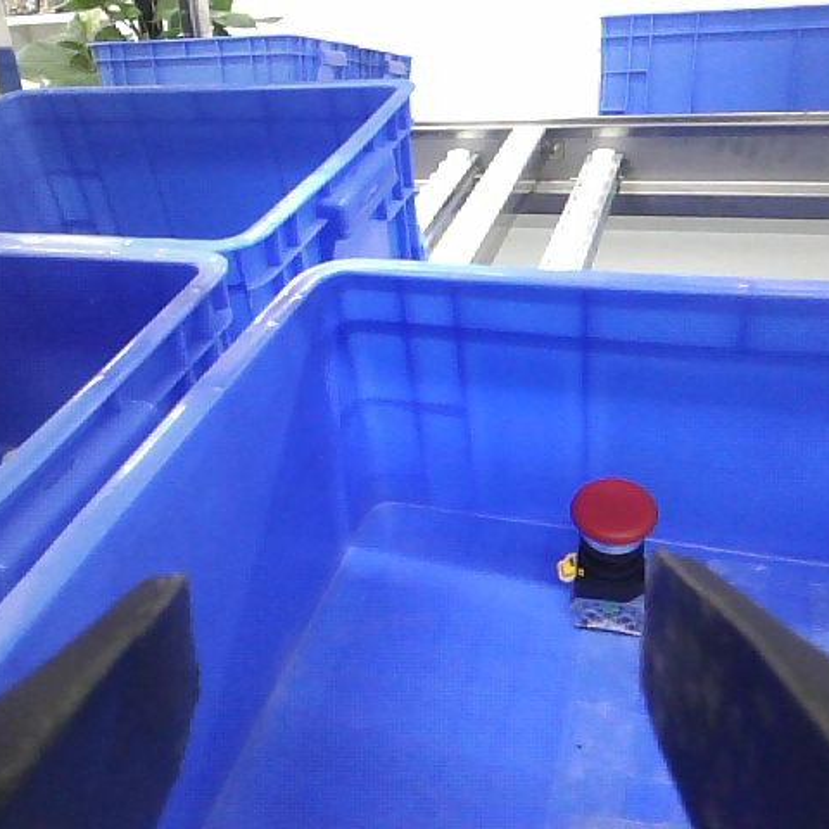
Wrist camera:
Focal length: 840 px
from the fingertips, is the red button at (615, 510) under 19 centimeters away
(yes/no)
no
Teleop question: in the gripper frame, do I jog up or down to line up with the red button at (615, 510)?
down
